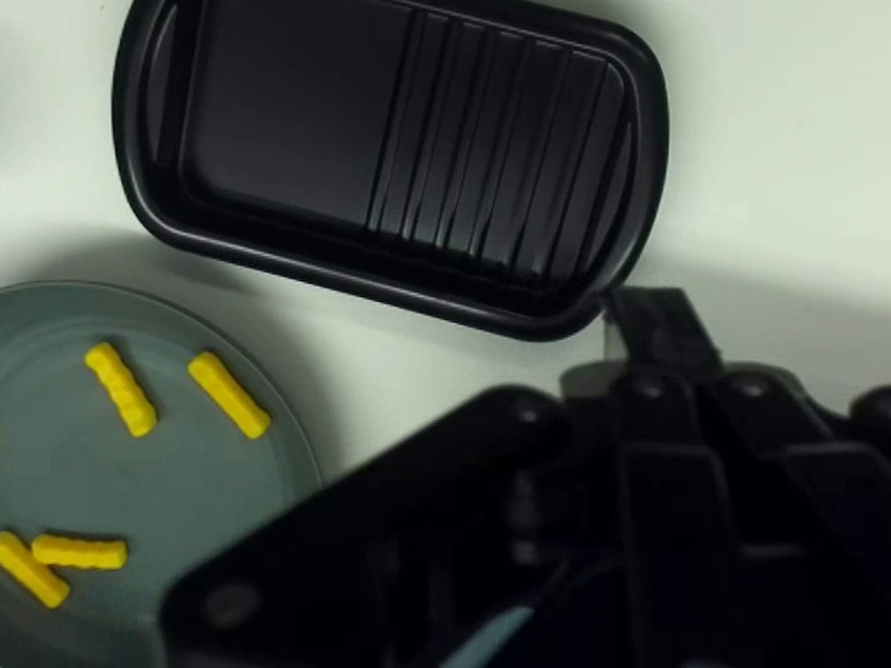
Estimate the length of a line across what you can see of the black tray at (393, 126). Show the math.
Actual span ≈ 26.0 cm
Edges: (116, 66), (656, 204)
Apparent span = √((656 - 116)² + (204 - 66)²) = 557 px
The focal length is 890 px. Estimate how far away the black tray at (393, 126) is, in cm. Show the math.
Depth = focal length · actual span / apparent span = 890 · 26.0 / 557 = 41.5 cm
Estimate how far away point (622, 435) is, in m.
0.11
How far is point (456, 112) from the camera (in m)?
0.43
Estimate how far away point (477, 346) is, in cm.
46.0
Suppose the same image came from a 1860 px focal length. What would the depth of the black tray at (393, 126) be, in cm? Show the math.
Depth = focal length · actual span / apparent span = 1860 · 26.0 / 557 = 86.8 cm
